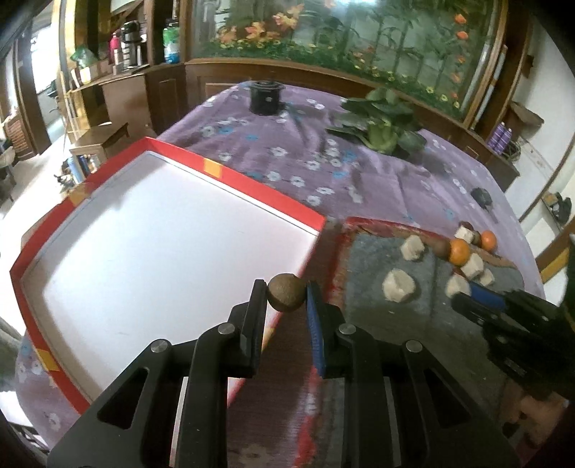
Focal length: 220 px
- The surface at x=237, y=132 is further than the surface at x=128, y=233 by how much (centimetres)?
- 14.8 cm.
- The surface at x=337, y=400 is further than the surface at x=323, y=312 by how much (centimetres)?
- 3.7 cm.
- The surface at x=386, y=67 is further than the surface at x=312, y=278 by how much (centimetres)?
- 70.0 cm.
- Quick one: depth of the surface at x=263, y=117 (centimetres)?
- 38.5 cm.
